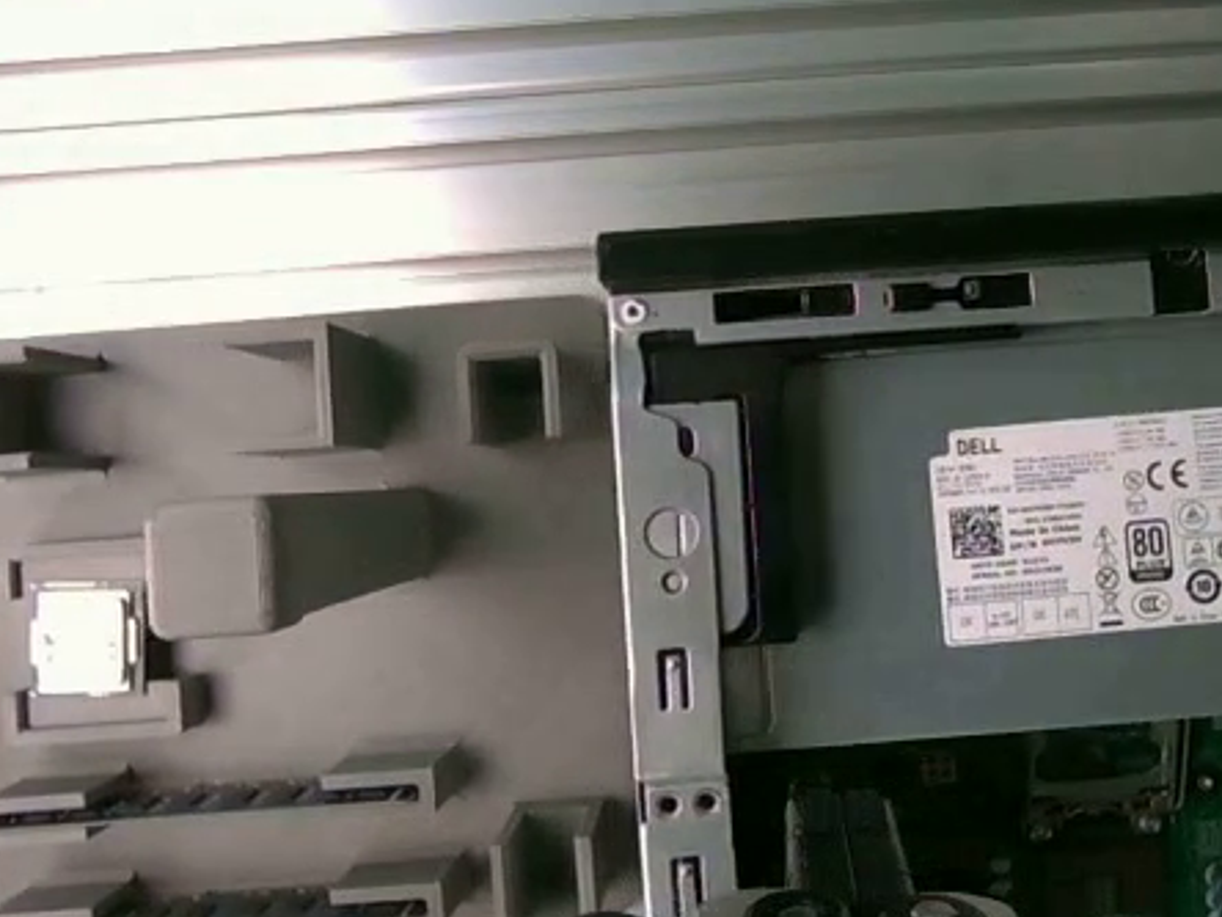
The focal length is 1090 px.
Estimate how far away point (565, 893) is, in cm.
34.1
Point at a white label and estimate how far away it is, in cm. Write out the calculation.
Pixel: (1140, 521)
Edge pixels: (1117, 416), (1137, 627)
Apparent size = √((1137 − 1117)² + (627 − 416)²) = 212 px
True size ≈ 4.2 cm
Depth = focal length × true size ÷ apparent size = 1090 × 4.2 ÷ 212 = 21.6 cm
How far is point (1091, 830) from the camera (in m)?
0.349
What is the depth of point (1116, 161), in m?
0.380
